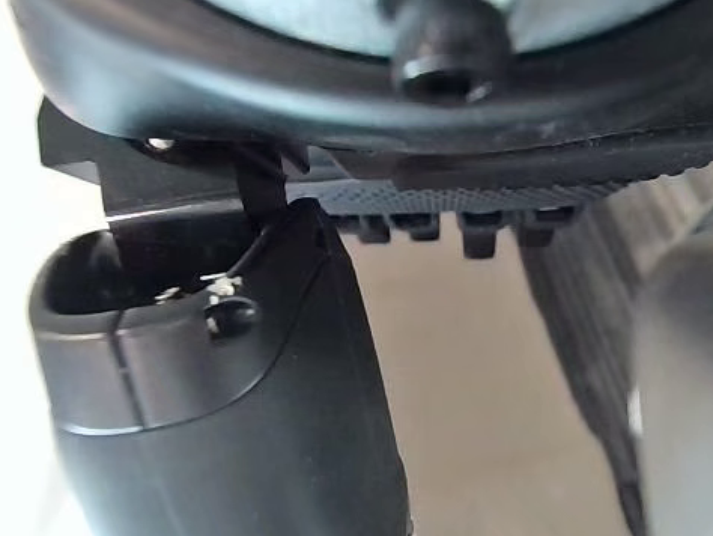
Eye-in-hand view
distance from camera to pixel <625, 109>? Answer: Around 2.0 in
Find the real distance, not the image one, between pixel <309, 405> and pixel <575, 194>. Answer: Around 2.4 in
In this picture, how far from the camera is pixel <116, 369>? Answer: Around 2.2 in
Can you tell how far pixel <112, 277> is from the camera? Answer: Around 2.8 in
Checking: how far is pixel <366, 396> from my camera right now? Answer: Around 3.0 in
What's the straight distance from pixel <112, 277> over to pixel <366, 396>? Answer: Around 1.7 in
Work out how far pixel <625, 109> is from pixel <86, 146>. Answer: Around 2.8 in
